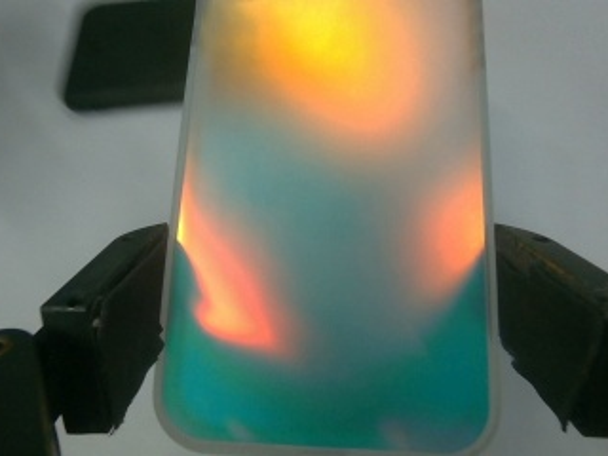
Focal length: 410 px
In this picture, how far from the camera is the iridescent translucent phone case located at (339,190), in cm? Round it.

about 8cm

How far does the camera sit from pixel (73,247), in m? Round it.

about 0.18m

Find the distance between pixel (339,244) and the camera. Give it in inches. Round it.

about 3in

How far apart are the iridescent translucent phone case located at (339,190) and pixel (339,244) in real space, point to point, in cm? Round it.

about 1cm

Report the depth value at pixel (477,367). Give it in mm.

about 81mm

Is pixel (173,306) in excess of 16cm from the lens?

no

